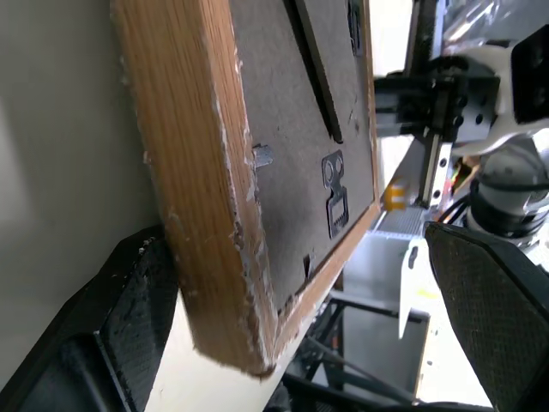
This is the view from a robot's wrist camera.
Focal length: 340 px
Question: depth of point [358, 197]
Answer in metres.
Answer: about 0.167 meters

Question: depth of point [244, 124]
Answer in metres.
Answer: about 0.072 meters

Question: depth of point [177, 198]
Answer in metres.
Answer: about 0.074 meters

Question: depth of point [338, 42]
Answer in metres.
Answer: about 0.129 meters

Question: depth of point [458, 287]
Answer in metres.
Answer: about 0.083 meters

